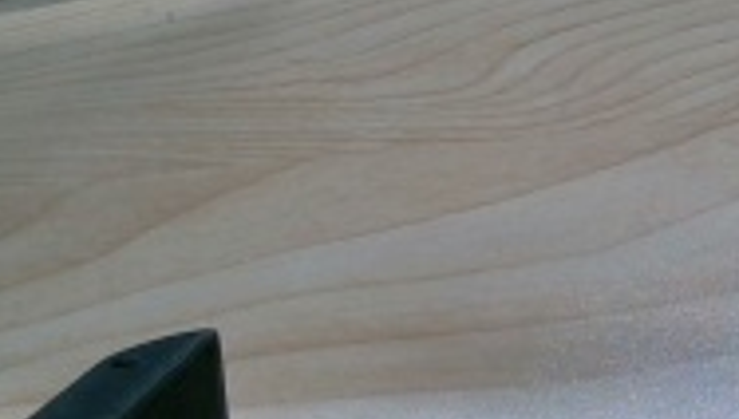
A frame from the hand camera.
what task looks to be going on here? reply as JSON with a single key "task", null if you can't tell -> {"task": null}
The surface at x=329, y=167 is how far from the bare table at x=669, y=132? Reply in plain English. -> In the real scene, the bare table at x=669, y=132 and the surface at x=329, y=167 are separated by 48 mm, point to point.
I need to know which is nearer the camera, the bare table at x=669, y=132 or the surface at x=13, y=231. Reply in plain English. -> For the bare table at x=669, y=132 versus the surface at x=13, y=231, closer to the camera is the bare table at x=669, y=132.
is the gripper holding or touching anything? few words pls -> nothing that can be seen
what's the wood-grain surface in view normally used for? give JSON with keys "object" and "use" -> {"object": "wood-grain surface, likely a tabletop", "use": "putting things on or working at"}
